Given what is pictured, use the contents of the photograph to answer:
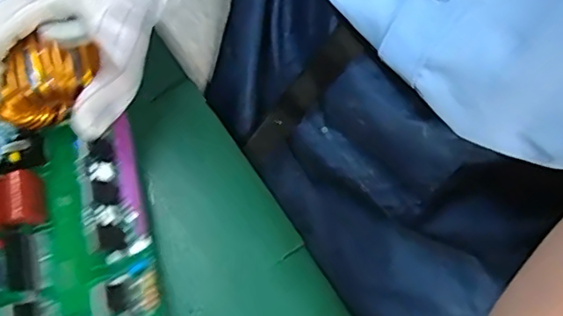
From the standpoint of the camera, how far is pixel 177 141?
1.122ft

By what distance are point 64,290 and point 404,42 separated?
0.23 meters

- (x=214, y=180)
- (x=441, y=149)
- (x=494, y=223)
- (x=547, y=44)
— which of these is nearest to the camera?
(x=547, y=44)

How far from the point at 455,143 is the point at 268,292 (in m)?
0.17

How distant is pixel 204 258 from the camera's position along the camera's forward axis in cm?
32.4

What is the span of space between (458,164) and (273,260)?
0.498 ft

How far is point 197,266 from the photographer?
32.3 cm

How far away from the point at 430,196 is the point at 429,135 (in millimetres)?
49

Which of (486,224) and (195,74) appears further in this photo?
(195,74)

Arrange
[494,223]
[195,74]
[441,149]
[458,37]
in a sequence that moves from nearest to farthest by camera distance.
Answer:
[458,37] → [441,149] → [494,223] → [195,74]

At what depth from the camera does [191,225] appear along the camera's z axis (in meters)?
0.33

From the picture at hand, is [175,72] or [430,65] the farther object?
[175,72]

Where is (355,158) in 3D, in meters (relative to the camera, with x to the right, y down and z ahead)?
(0.057, 0.000, 0.459)

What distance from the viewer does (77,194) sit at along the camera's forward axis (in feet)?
1.03

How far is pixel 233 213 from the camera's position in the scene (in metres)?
0.34

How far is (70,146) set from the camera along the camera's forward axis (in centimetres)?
32.0

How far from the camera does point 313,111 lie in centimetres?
46.4

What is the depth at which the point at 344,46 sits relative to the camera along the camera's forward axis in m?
0.39

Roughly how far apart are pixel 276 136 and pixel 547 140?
0.22 meters

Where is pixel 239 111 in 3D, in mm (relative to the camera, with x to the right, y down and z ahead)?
(-37, -40, 491)

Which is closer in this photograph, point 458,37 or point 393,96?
point 458,37

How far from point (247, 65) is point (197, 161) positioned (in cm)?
16.3

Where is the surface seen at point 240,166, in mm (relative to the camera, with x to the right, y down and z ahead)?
(-26, 5, 345)
